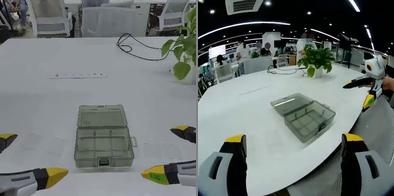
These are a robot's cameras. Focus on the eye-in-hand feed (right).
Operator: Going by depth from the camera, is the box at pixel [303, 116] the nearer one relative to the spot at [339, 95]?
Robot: yes
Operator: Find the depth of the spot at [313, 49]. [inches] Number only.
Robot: 27
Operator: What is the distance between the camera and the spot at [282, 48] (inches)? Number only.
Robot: 136
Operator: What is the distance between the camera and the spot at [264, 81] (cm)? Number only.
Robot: 70
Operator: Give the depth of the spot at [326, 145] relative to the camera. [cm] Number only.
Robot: 23
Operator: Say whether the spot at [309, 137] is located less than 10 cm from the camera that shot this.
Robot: no
